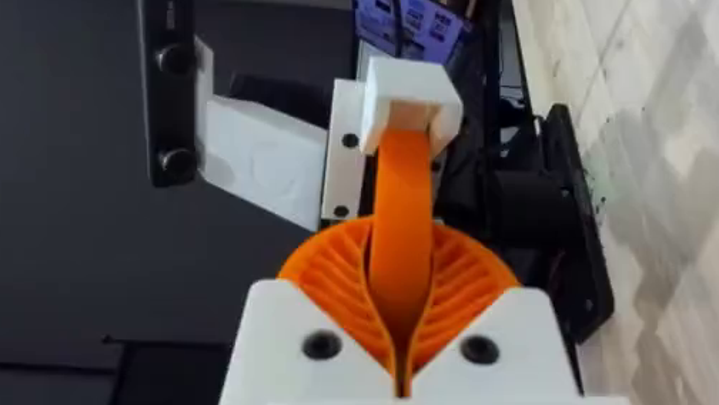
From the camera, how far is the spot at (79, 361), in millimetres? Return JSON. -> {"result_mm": 2059}
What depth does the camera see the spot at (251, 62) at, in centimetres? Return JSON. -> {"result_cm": 286.1}
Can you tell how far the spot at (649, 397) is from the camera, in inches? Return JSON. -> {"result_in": 11.7}
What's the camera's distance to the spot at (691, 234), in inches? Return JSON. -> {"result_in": 10.8}
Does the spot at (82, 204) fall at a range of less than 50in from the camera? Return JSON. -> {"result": false}
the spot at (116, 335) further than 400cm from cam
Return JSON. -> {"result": false}
